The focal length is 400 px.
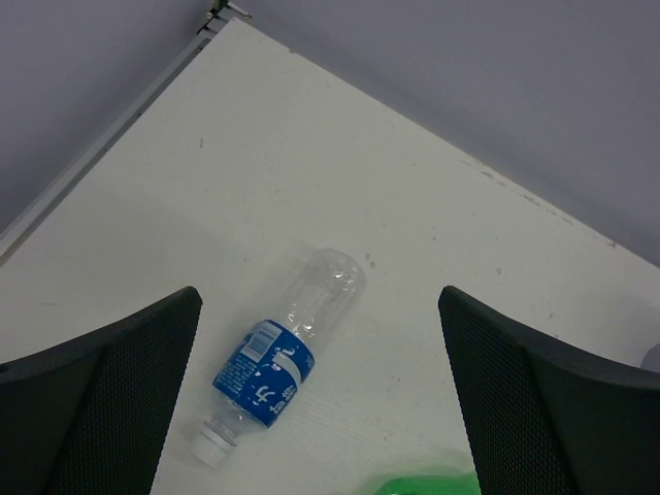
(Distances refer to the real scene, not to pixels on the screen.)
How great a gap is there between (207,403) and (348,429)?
13.3 cm

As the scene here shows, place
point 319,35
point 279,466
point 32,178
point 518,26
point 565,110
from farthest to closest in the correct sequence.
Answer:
point 319,35 > point 565,110 > point 518,26 > point 32,178 > point 279,466

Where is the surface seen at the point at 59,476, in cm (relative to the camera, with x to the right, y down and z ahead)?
(-5.2, 4.2, 7.4)

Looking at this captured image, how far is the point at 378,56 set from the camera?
552 mm

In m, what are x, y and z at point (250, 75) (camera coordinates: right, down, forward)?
(-0.111, -0.225, 0.514)

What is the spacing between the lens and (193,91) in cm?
47.8

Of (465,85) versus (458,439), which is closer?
(458,439)

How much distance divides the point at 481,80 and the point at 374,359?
38.7 centimetres

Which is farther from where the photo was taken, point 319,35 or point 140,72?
point 319,35

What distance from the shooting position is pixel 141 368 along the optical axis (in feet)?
0.35

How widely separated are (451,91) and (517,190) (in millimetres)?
174

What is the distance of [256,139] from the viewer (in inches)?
18.82

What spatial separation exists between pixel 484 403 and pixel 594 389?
44 mm

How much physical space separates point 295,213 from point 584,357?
1.286 ft

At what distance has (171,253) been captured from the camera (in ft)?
1.29

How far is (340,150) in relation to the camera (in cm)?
51.3

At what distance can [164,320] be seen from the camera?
12.0 centimetres

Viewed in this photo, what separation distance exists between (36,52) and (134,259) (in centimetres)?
19.2

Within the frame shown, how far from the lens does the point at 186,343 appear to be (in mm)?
136

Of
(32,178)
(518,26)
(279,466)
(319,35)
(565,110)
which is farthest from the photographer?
(319,35)

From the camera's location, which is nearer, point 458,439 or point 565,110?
point 458,439

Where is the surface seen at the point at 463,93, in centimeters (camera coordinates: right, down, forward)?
(17.5, -21.7, 55.1)

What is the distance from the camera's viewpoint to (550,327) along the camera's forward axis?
0.51m
